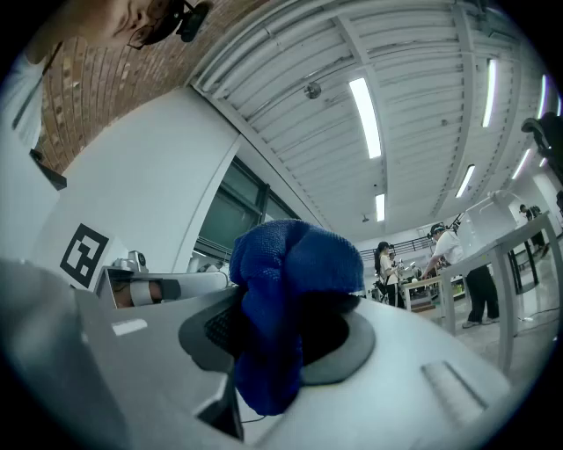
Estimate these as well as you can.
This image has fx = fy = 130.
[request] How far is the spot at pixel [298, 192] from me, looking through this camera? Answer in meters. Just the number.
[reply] 2.749
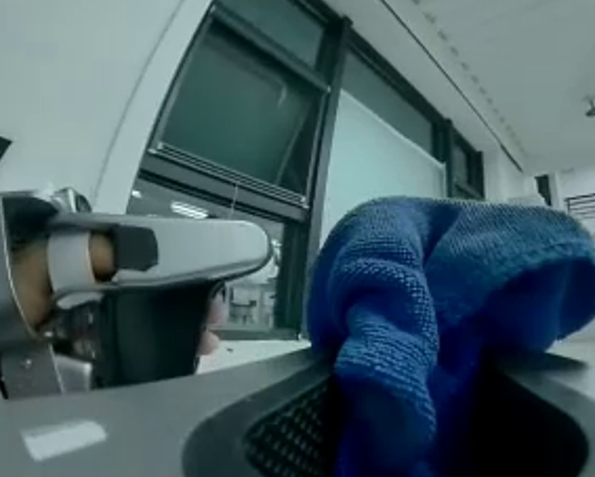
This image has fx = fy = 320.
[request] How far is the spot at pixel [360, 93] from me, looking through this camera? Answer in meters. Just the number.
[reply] 2.315
